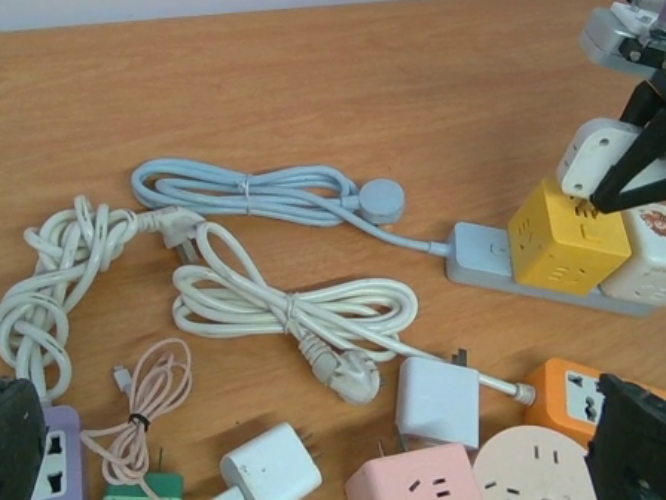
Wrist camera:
**Would the grey strip at pixel [480, 253] need a longer hook than the purple strip at pixel [46, 494] to pull it in to the camera?**
yes

**If a spotlight sweeping sideways lit the yellow cube at pixel [567, 244] first and then the purple strip at pixel [46, 494], which way was it moving, left or right?**
left

**With pixel x increasing to the right, is the image centre's x minus the white cube at pixel [659, 253]'s x-coordinate positive or negative?**
negative

**If the gripper ignored the item closer to the image's bottom edge, which of the white plug or the purple strip at pixel [46, 494] would it pick?**
the white plug

**Which direction, left or right in the image, do you nudge the yellow cube at pixel [567, 244] to move it farther from the purple strip at pixel [46, 494]?**
right

**Putting the grey strip at pixel [480, 253] and the white cube at pixel [659, 253] in a lunchbox without changing their sideways order in the image, on which side does the grey strip at pixel [480, 253] end up: right or left?**
left

